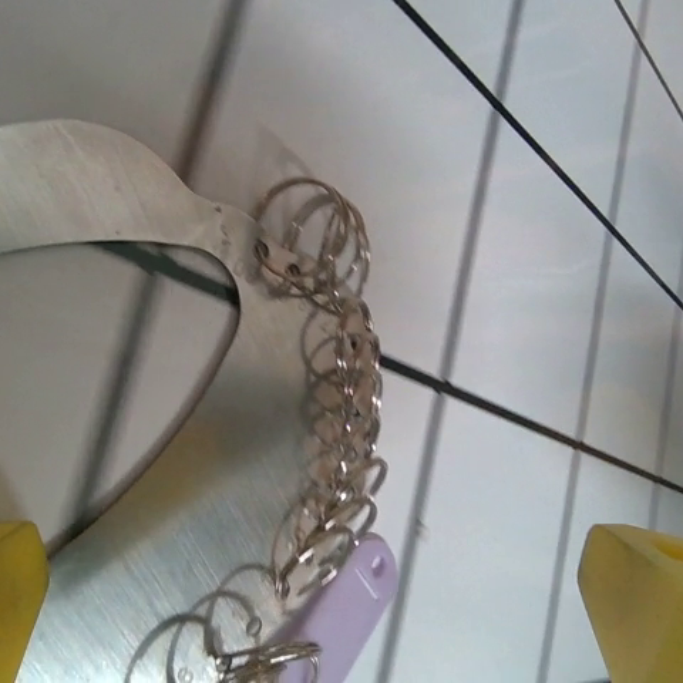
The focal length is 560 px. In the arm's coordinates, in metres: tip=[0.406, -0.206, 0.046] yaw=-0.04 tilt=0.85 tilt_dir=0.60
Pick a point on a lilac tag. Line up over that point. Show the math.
Lilac tag: at (343, 612)
Spot straight below the gripper: (197, 504)
Gap right in the picture ≈ 0.044 m
Gap up in the picture ≈ -0.036 m
Picture right, in the arm's axes = (cos(yaw), sin(yaw)) = (cos(-0.04), sin(-0.04)) = (0.999, -0.040)
Picture up, in the arm's axes = (-sin(yaw), cos(yaw)) = (0.040, 0.999)
Move = gap right × picture right + gap up × picture up = 0.044 × (0.999, -0.040) + (-0.036) × (0.040, 0.999) = (0.043, -0.038) m
Goal = tip + move = (0.406, -0.206) + (0.043, -0.038) = (0.449, -0.244) m
Distance to move = √(0.043² + (-0.038)²) = 0.057 m
Lined up to begin with (within 0.02 m)? 0.057 ≥ 0.02, so no
